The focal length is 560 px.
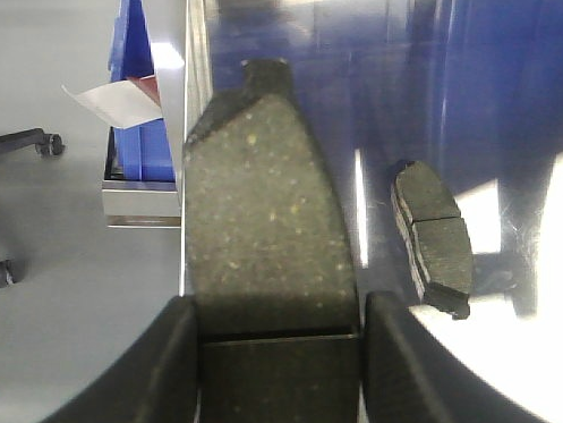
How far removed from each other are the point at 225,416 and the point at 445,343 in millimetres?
235

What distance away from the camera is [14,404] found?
1127 mm

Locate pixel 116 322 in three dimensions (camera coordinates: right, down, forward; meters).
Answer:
(-0.363, 0.243, 1.242)

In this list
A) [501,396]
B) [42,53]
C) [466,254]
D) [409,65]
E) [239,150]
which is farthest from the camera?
[42,53]

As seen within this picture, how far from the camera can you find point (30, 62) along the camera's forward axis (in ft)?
5.417

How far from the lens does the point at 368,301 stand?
0.115 m

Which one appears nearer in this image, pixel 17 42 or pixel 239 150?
pixel 239 150

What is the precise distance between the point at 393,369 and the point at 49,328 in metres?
1.266

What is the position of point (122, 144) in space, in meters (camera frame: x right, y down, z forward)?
(-0.256, -0.107, 0.902)

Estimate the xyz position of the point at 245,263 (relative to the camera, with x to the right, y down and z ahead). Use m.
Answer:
(-0.007, 0.010, 0.112)

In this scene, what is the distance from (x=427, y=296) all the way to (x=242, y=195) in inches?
9.75

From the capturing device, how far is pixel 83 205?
1421 mm

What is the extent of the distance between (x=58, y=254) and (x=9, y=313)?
0.546ft

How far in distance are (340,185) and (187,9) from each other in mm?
243

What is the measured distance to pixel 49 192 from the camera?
1434 mm

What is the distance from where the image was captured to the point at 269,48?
47.1 centimetres

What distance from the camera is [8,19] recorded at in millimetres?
1746

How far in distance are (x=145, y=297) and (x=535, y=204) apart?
103.9 centimetres

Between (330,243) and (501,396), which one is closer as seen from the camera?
(501,396)

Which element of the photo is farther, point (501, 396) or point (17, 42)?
point (17, 42)

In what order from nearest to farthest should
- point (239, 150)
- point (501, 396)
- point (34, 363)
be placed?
point (501, 396) → point (239, 150) → point (34, 363)

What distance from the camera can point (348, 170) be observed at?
39.2 cm

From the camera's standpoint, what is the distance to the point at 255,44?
1.557 ft
